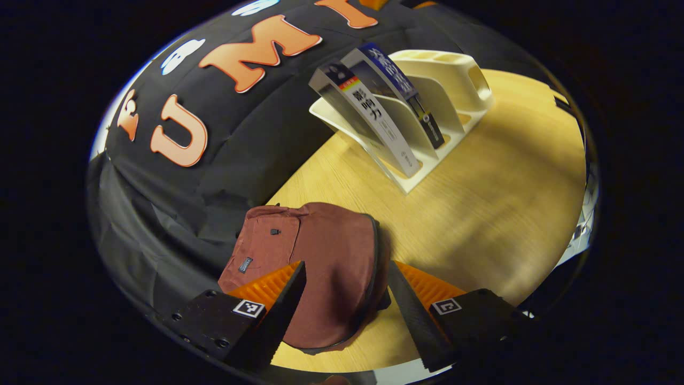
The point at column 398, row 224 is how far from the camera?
0.261 meters
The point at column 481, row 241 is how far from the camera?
0.158 meters
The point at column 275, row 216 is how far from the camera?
0.365 meters
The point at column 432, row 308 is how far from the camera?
0.063 meters
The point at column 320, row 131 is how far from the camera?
0.631 meters
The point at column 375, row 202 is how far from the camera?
0.321 meters
